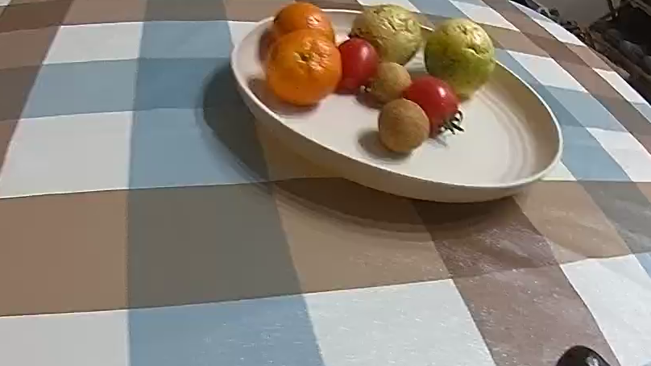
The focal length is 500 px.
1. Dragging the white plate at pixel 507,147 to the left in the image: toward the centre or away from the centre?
Toward the centre.
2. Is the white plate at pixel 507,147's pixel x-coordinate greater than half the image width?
Yes.
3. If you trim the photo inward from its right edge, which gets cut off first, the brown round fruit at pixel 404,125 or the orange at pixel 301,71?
The brown round fruit.
